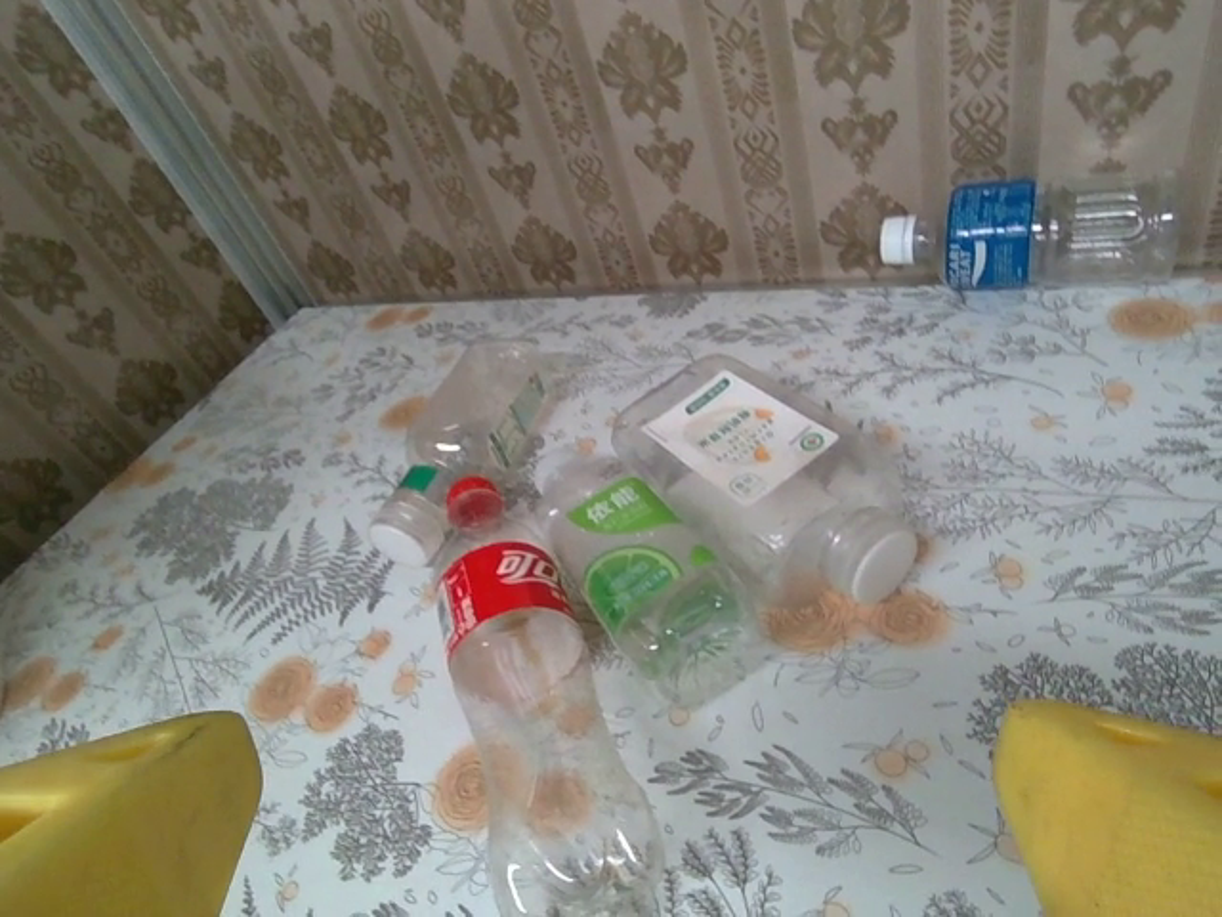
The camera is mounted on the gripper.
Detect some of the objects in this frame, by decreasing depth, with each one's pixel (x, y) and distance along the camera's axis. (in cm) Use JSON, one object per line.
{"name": "clear plastic bottle", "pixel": [484, 417], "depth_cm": 46.0}
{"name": "clear plastic bottle", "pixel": [1012, 234], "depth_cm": 43.1}
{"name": "clear plastic bottle", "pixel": [783, 486], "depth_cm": 34.0}
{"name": "clear plastic bottle", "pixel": [665, 598], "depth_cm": 31.0}
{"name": "clear plastic bottle", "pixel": [573, 833], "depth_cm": 27.5}

